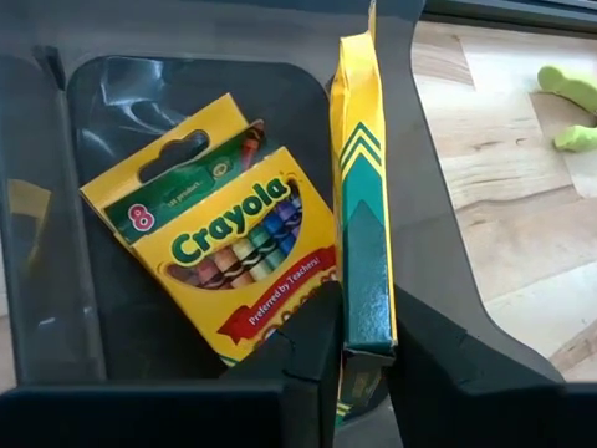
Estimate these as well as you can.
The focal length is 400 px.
In the real scene, the yellow-and-green crayon box at pixel (363, 213) and point (425, 176) are separated by 15.3 centimeters, point to point.
From the lens, the yellow-and-green crayon box at pixel (363, 213) is about 9.0 centimeters away.
Of point (526, 108) and the grey bin at pixel (15, 213), the one with the larger depth is point (526, 108).
The camera depth at point (203, 244) is 14.3 centimeters.
